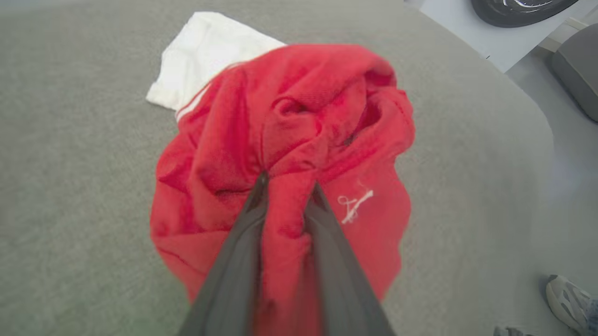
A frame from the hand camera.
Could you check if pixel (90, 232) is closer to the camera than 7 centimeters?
no
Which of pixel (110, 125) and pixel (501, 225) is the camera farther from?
pixel (501, 225)
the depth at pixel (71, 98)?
15.2 centimeters
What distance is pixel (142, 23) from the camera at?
21.5 centimeters
